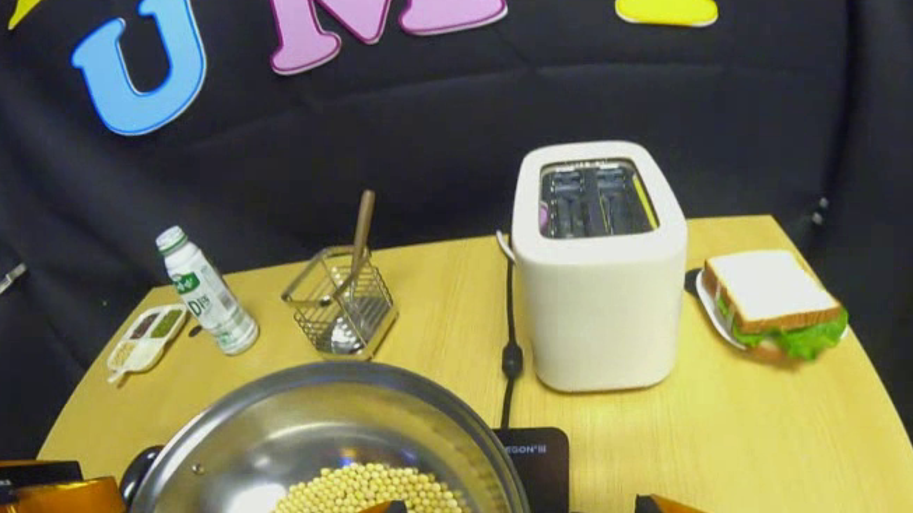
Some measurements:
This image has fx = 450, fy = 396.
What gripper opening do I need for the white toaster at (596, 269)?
110 millimetres
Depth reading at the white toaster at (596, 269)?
274 millimetres
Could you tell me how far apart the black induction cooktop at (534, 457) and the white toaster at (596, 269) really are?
147 millimetres
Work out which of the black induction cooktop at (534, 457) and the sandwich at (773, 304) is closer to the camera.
The black induction cooktop
